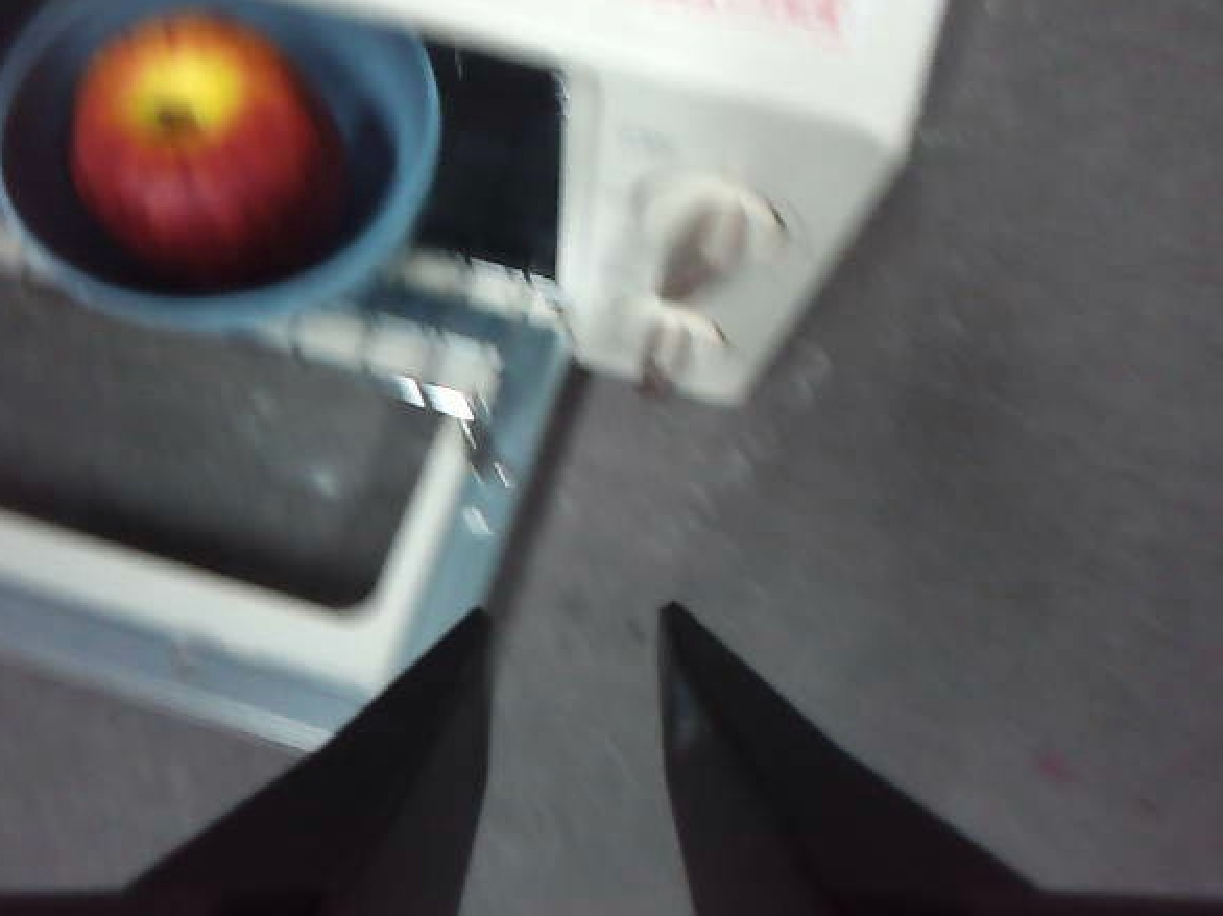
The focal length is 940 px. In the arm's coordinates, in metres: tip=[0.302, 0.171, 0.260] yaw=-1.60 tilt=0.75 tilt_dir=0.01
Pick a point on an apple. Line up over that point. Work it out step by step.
Apple: pixel (197, 134)
Where the gripper would land: (591, 732)
Error right in the picture ~ -0.104 m
Error up in the picture ~ 0.144 m
Picture right, in the arm's axes = (cos(yaw), sin(yaw)) = (cos(-1.60), sin(-1.60)) = (-0.029, -1.000)
Picture up, in the arm's axes = (-sin(yaw), cos(yaw)) = (1.000, -0.029)
Move = error right * picture right + error up * picture up = -0.104 * (-0.029, -1.000) + 0.144 * (1.000, -0.029) = (0.147, 0.100) m
New position = tip + move = (0.302, 0.171) + (0.147, 0.100) = (0.449, 0.271) m
Length of the move = sqrt(0.147**2 + 0.100**2) = 0.178 m
Lined up to begin with (within 0.02 m)? 0.178 >= 0.02, so no
